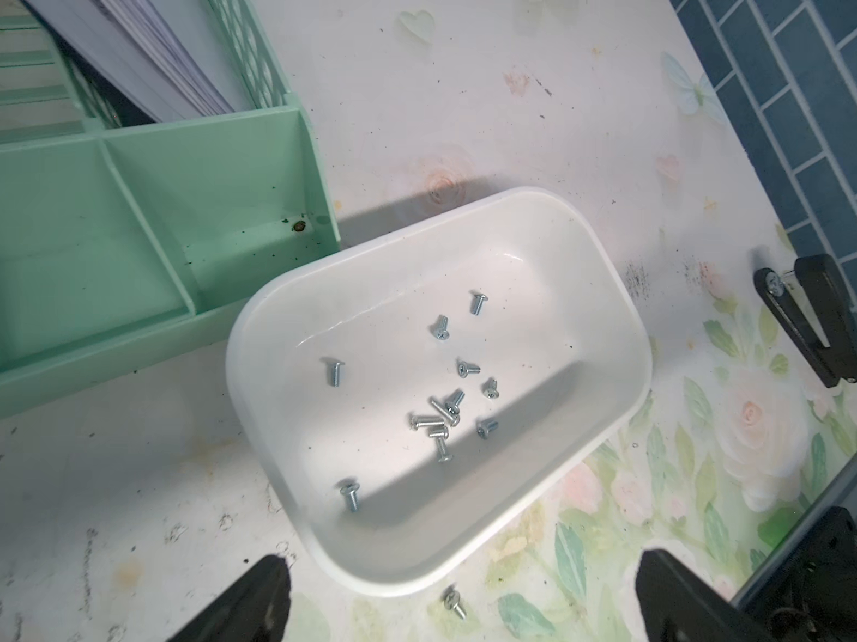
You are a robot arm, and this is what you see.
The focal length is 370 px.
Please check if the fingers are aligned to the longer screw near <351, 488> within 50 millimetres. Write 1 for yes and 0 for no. 0
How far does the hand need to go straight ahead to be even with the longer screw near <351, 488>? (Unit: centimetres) 10.4
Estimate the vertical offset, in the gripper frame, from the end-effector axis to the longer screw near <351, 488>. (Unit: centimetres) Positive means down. 8.8
